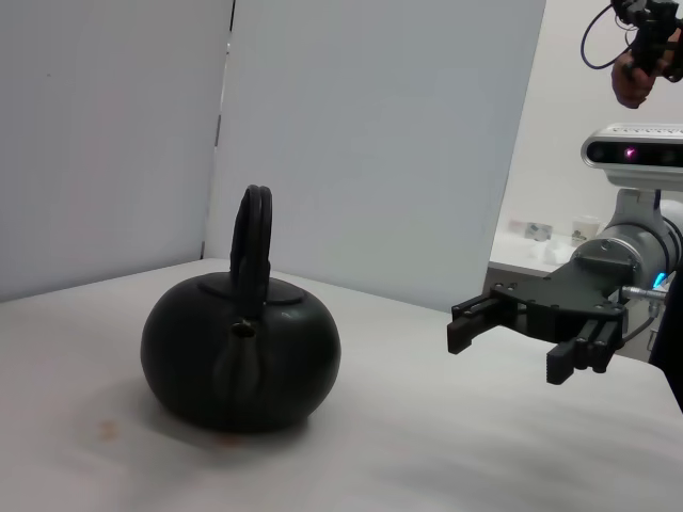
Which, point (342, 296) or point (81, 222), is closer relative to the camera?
point (81, 222)

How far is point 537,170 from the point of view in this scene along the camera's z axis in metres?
2.285

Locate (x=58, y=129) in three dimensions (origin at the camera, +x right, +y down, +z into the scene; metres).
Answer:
(-0.260, -0.122, 0.618)

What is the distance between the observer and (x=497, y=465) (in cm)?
43.2

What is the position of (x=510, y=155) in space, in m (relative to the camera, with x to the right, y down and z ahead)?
(0.215, -0.126, 0.794)

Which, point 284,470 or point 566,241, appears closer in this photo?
point 284,470

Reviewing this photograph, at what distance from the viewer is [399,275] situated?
0.862m

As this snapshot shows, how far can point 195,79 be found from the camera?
816 mm

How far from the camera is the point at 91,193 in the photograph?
2.236ft

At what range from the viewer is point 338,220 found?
2.865ft

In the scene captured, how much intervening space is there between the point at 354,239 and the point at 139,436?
0.517m

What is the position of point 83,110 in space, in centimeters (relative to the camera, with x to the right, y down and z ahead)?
(-24.6, -14.6, 64.4)

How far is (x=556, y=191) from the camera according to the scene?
2270mm

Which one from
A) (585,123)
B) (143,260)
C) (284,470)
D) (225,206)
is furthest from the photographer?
(585,123)

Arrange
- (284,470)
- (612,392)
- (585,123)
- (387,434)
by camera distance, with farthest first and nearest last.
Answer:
(585,123) → (612,392) → (387,434) → (284,470)

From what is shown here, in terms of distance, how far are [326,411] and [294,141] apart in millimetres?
484

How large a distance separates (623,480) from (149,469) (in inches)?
12.08

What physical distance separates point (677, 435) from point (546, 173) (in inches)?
72.97

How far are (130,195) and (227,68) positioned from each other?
246 millimetres

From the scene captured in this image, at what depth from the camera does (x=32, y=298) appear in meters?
0.631

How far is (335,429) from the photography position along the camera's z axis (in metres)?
0.448

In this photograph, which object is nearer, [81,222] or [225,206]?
[81,222]

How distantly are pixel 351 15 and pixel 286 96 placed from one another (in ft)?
0.431
